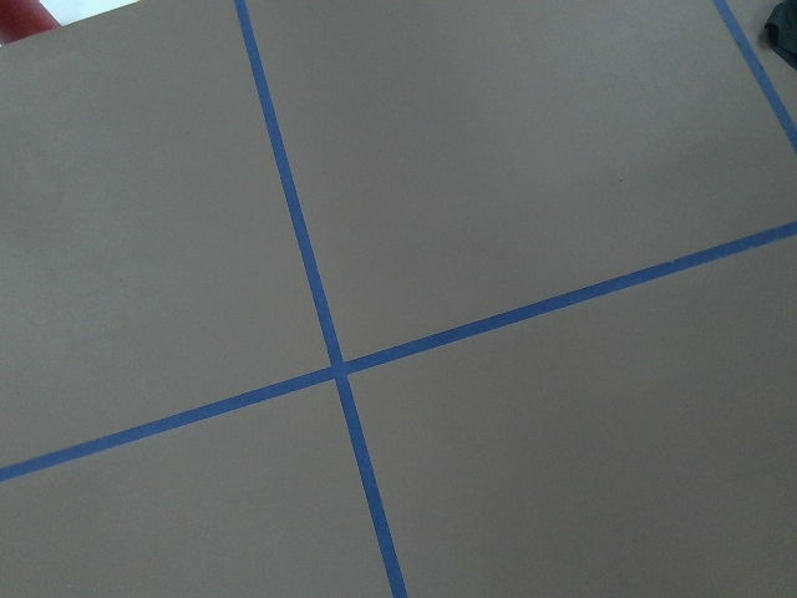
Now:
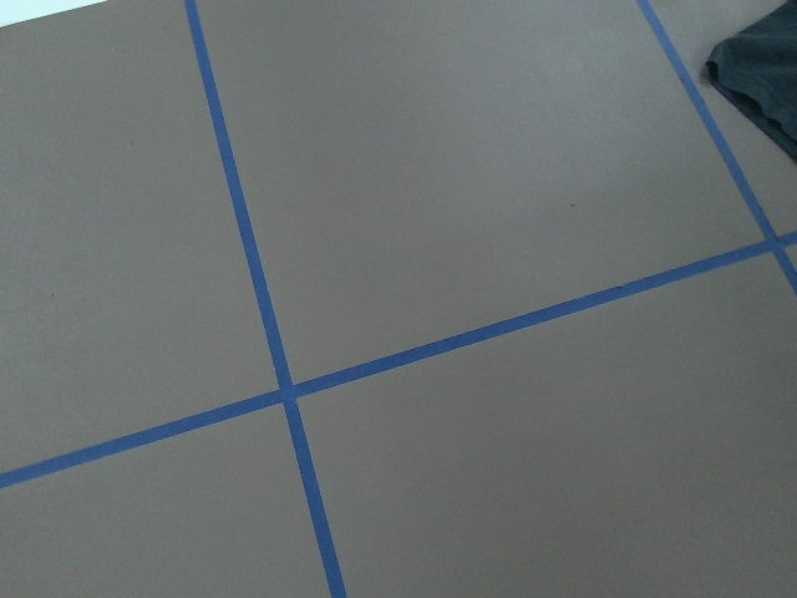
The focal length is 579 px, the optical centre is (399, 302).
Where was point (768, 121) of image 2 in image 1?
out of view
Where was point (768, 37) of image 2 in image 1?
out of view
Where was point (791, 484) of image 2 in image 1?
out of view
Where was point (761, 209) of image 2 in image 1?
out of view
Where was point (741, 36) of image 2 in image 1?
out of view
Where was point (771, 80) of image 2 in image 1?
out of view
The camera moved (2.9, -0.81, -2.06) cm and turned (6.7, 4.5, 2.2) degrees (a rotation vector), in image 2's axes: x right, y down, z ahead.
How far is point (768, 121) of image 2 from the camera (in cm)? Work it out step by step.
In image 1: out of view, so can't triangulate
Depth ≈ 49.4 cm
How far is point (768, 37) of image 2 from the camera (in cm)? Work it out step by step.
In image 1: out of view, so can't triangulate
Depth ≈ 51.4 cm
